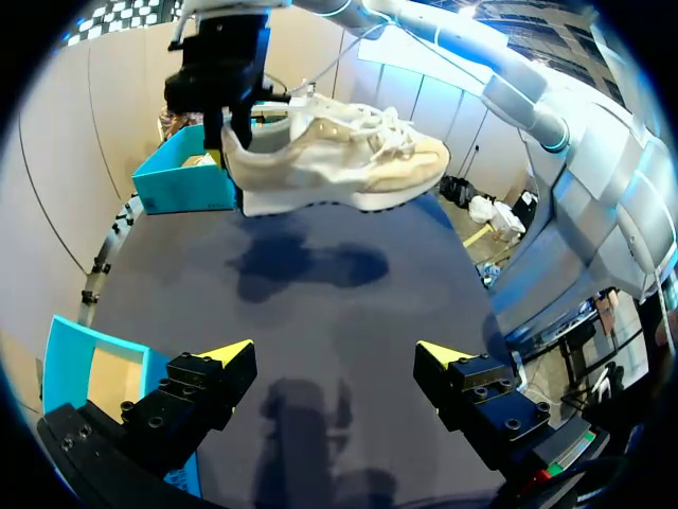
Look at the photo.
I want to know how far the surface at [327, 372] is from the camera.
Roughly 33.1 centimeters.
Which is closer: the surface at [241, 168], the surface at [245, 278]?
The surface at [241, 168].
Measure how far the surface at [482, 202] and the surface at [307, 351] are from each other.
Roughly 247.3 centimeters.
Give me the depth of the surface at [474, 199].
Roughly 207.1 centimeters.
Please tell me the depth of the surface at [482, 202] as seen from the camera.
Roughly 202.2 centimeters.
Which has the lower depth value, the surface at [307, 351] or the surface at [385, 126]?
The surface at [385, 126].
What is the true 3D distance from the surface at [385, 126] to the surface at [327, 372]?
Roughly 36.0 centimeters.
